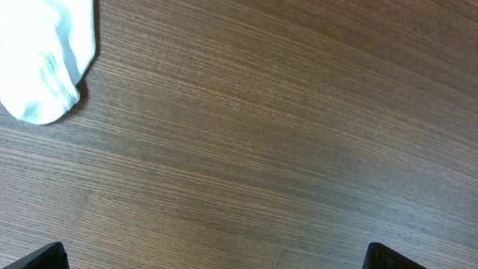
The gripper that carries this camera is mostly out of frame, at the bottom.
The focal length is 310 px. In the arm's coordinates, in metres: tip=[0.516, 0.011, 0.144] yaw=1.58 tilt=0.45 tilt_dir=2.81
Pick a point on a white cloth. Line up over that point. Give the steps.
White cloth: at (25, 44)
Going straight down, the gripper lands at: (186, 185)
Offset right in the image ≈ -0.112 m
Offset up in the image ≈ 0.102 m
Image right, in the arm's axes = (cos(yaw), sin(yaw)) = (cos(1.58), sin(1.58)) = (-0.009, 1.000)
Image up, in the arm's axes = (-sin(yaw), cos(yaw)) = (-1.000, -0.009)
Move = offset right × image right + offset up × image up = -0.112 × (-0.009, 1.000) + 0.102 × (-1.000, -0.009) = (-0.101, -0.113) m
Goal = tip + move = (0.516, 0.011) + (-0.101, -0.113) = (0.415, -0.102) m
Distance to move = √((-0.101)² + (-0.113)²) = 0.152 m
Already lined up (within 0.02 m)? 0.152 ≥ 0.02, so no
